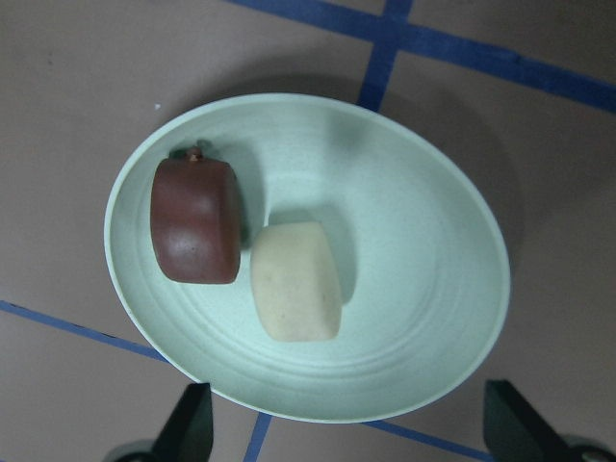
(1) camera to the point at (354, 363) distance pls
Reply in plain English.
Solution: It's about 26.7cm away.
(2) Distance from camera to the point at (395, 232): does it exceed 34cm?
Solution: no
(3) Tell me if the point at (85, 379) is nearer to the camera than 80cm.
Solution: yes
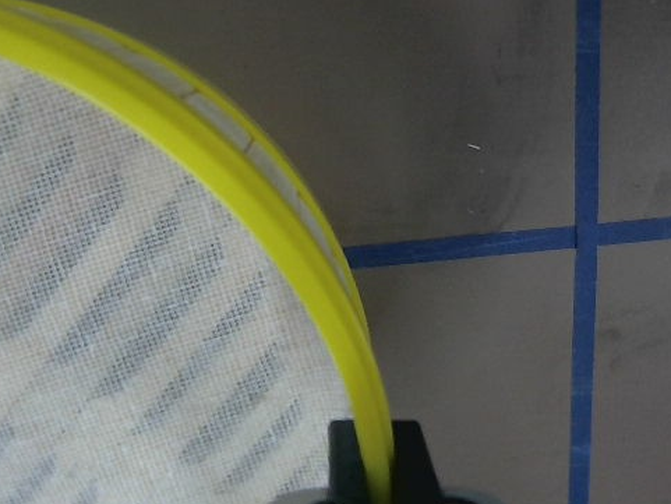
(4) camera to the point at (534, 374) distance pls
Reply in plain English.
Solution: It's about 29.4cm away.
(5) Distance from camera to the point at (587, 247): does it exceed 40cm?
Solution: no
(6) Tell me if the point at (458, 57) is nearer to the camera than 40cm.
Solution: yes
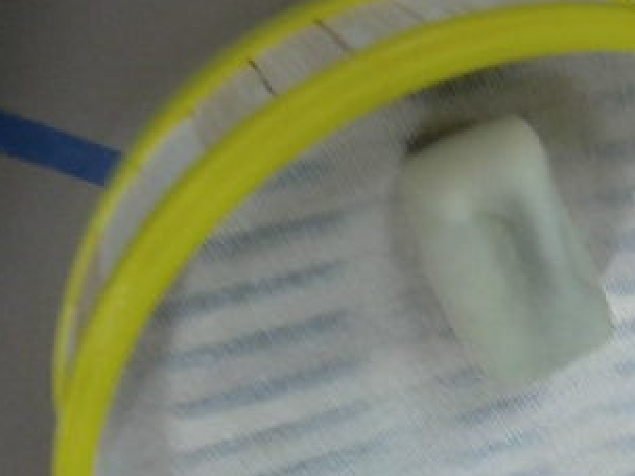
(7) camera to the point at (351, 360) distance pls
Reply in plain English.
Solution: It's about 25.5cm away.
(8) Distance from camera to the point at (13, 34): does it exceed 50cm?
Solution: no
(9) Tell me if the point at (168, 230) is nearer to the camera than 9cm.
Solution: no
